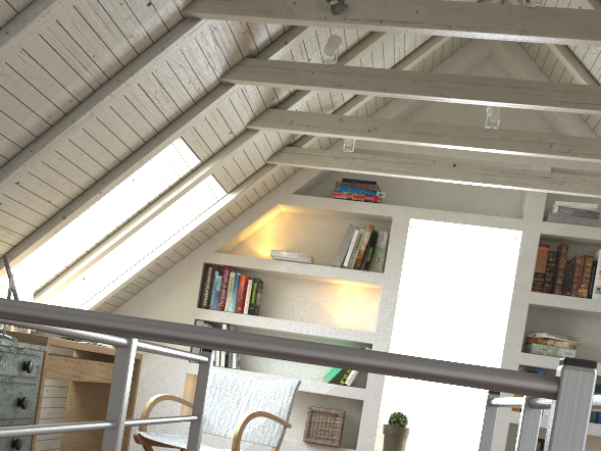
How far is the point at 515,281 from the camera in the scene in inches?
198

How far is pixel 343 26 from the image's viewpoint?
2.96m

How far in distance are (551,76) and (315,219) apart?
1461 mm

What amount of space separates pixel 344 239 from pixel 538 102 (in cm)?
193

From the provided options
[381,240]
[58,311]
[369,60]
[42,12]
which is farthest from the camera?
[381,240]

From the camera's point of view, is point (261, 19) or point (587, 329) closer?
point (261, 19)

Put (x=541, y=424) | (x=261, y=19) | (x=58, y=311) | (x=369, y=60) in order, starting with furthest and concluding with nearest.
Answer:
(x=541, y=424)
(x=369, y=60)
(x=261, y=19)
(x=58, y=311)

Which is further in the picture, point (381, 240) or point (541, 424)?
point (381, 240)

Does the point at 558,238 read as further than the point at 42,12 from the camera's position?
Yes

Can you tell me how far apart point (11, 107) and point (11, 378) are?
3.12ft

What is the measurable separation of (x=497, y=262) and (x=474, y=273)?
0.15 meters

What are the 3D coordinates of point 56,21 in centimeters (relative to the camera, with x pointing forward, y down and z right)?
(260, -56, -68)

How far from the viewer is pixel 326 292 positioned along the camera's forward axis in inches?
210

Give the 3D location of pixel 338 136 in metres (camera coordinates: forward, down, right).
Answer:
(4.14, -0.38, 0.16)

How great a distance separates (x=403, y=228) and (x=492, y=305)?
0.71m

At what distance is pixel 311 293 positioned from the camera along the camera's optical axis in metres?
5.35

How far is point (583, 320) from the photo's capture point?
5.15 metres

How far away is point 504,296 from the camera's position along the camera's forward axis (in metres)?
5.22

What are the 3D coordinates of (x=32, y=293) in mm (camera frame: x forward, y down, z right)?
(4110, 303, -1245)

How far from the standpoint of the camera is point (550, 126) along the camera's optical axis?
5.38 meters

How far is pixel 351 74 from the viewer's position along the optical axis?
3530 mm

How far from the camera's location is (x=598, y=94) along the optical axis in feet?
11.2

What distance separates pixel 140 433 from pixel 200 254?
5.19 ft
